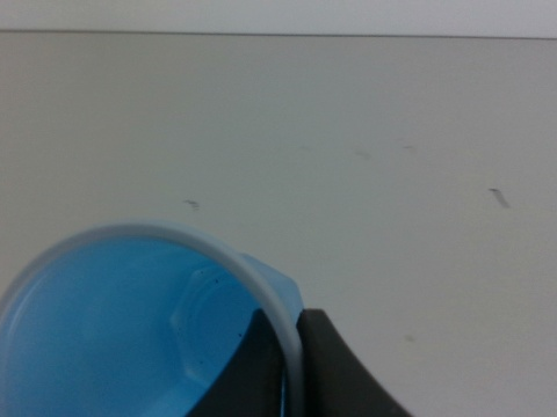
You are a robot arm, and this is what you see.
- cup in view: YES
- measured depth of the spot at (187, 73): 399 mm
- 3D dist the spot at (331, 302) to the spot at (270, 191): 92 mm
